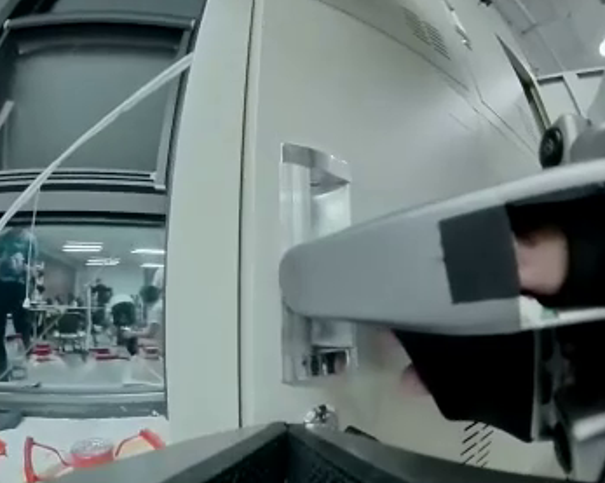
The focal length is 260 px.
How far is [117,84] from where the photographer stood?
843 millimetres

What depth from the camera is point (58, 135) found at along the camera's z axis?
0.730 m

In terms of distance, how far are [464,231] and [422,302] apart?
0.019 meters

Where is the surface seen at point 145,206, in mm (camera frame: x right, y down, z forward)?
(-470, -122, 730)

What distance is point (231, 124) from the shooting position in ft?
0.448

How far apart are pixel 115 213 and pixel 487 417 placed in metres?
0.907

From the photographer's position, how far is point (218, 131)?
0.441 feet

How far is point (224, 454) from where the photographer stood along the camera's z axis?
71 millimetres

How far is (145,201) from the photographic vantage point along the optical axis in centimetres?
73.2

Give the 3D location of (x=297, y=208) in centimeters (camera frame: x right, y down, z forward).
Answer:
(-0.2, -1.7, 13.3)

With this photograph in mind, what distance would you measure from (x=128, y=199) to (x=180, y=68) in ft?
1.314

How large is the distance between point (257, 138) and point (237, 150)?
0.012 m

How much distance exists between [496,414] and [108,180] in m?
0.933

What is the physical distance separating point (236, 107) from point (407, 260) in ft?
0.414

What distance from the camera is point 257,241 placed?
122 mm

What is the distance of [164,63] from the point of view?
93.1 centimetres

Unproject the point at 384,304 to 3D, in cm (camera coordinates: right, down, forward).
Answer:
(2.2, 1.6, 6.7)

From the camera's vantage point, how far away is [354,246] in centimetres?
7.4
